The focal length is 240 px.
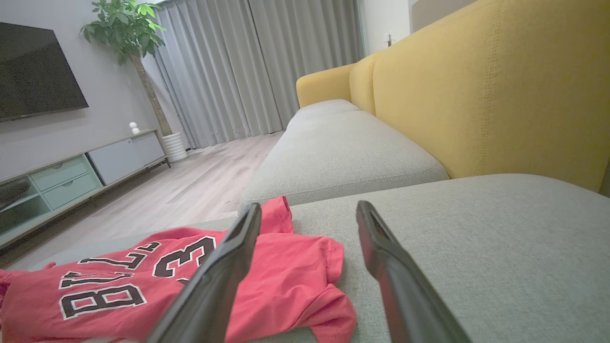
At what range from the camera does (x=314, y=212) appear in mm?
393

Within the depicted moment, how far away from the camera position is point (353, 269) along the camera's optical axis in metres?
0.251

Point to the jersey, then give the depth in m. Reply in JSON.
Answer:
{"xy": [118, 285], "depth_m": 0.219}

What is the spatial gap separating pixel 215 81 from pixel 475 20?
3.627 meters

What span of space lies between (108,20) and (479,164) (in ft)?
11.779

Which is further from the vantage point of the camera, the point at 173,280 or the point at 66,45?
the point at 66,45

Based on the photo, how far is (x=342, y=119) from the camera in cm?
121.5

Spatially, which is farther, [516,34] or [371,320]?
[516,34]

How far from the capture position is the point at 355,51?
3.163m

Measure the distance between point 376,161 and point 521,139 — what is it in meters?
0.291

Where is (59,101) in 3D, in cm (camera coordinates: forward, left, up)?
(195.2, 215.3, 78.4)

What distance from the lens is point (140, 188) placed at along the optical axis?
2271 millimetres

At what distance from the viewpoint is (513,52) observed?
1.326ft

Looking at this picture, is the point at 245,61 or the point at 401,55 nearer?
the point at 401,55

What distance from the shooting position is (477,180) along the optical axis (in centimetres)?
40.1

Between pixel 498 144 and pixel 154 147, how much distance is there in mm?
3042

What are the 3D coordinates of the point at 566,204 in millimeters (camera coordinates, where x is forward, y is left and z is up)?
(281, -329, -17)

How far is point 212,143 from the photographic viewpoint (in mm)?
3807
